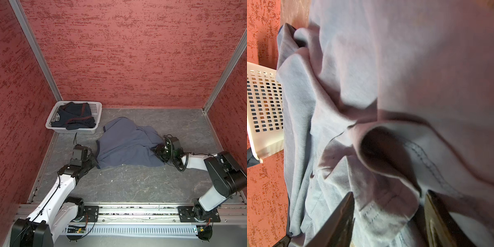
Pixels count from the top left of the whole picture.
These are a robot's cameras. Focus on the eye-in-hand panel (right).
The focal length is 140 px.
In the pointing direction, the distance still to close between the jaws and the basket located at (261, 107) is 28.5 centimetres.
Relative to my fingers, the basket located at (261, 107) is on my left.
